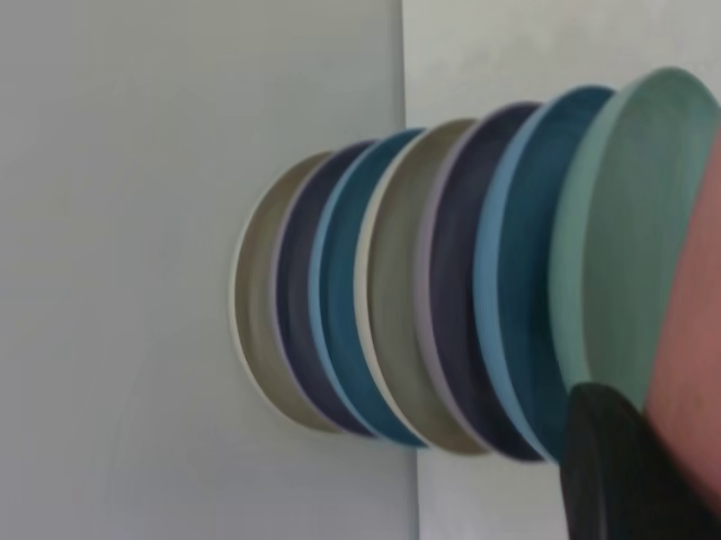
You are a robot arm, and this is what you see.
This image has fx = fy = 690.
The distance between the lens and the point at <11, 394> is 364 millimeters.
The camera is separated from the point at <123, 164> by 409 millimeters.
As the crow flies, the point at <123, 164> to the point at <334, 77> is 181 millimeters.
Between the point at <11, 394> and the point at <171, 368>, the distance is 89 millimeters.
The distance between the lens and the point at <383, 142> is 392 millimeters.
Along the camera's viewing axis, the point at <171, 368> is 424 millimeters out.
